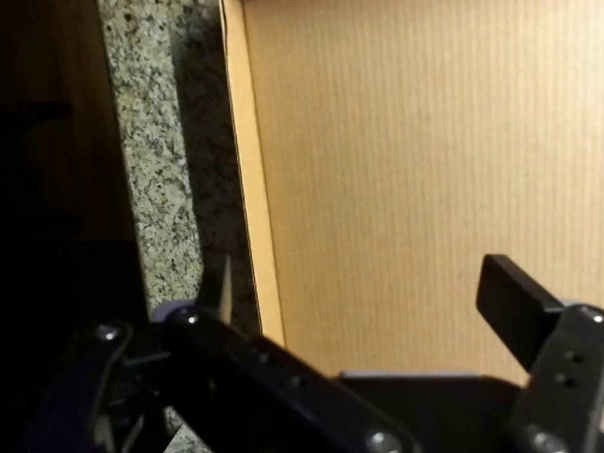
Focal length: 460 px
Question: Relative to pixel 458,180, how far back does pixel 77,25 sit?
Answer: 111.7 cm.

Question: What's the camera's distance to pixel 541,180?
Answer: It's about 37.4 cm away.

Question: please estimate depth for pixel 180,240
Answer: Estimated at 45.1 cm.

Question: Depth to pixel 80,181, please.
Answer: Somewhere near 161.7 cm.

Question: distance camera pixel 430,98
Answer: It's about 37.3 cm away.

Question: What's the camera's distance to pixel 328,192?
Answer: That's 40.6 cm.

